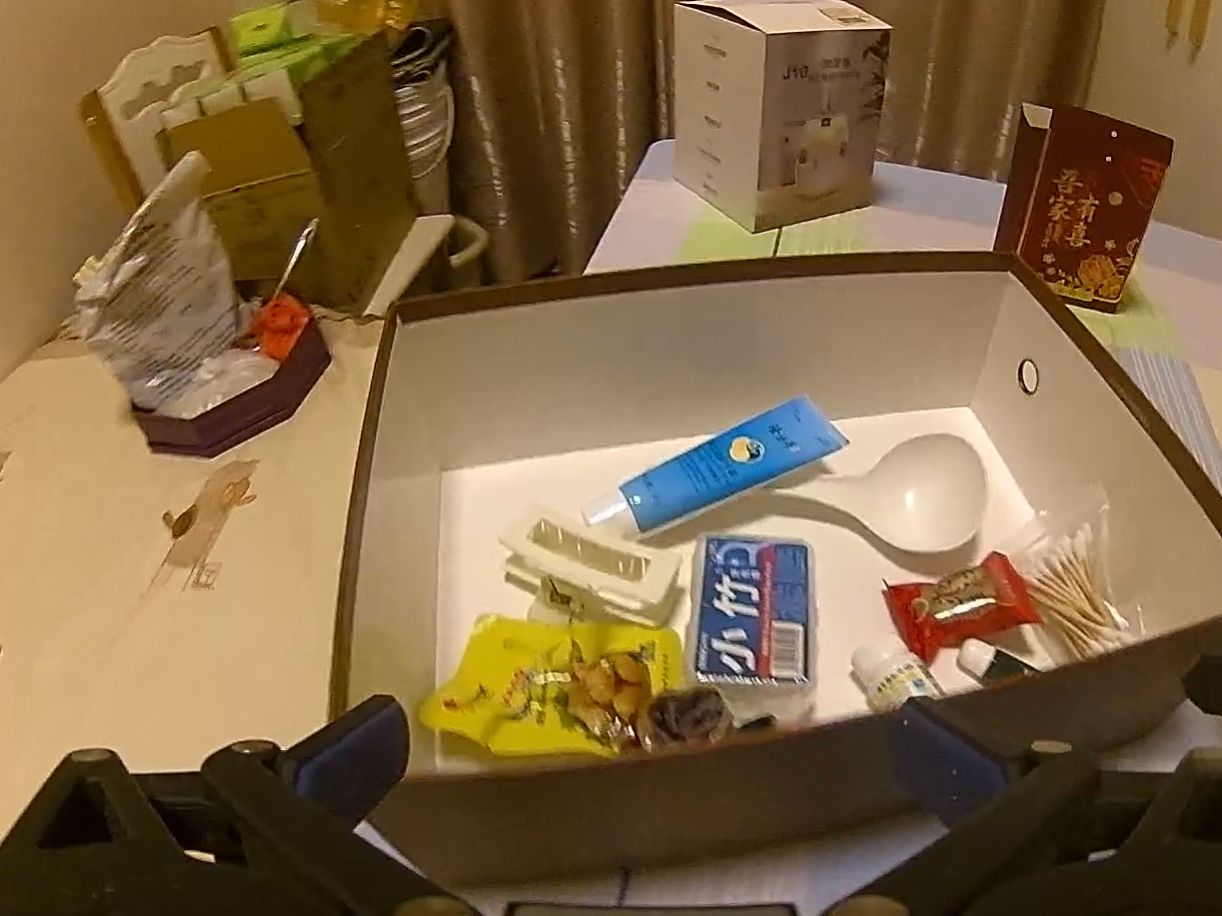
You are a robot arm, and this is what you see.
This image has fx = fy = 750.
[request] Suppose the dark scrunchie stays put and the small bottle seen at (892, 676) is blown toward it. Would the small bottle seen at (892, 676) drift to the right in the photo? Return JSON.
[reply] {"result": "no"}
[request] Which side edge, left or right, could the red packet seen at (962, 606) reach only after the longer sideways trip? Return JSON.
[reply] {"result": "left"}
[request] A hand reaching in from which edge of the photo is more likely to knock the small bottle seen at (892, 676), right or left? Return JSON.
[reply] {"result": "right"}
